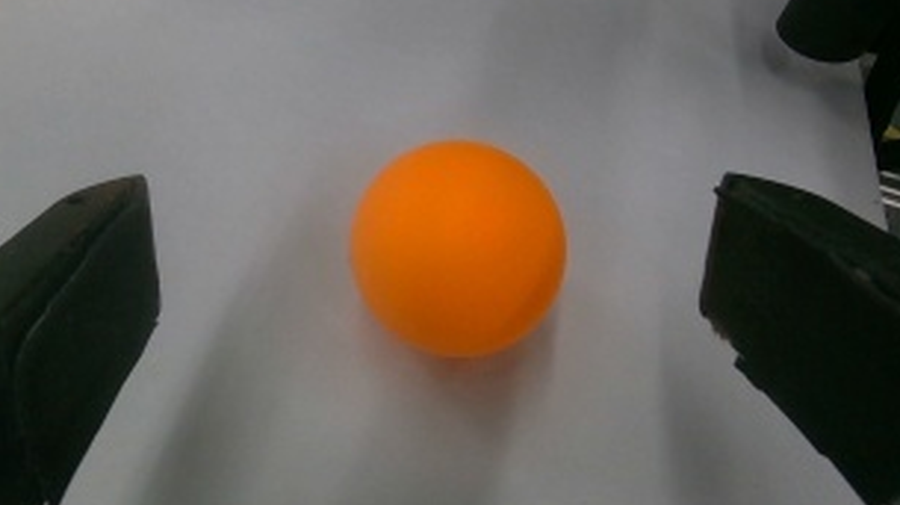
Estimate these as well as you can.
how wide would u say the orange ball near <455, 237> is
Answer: 3.8 cm
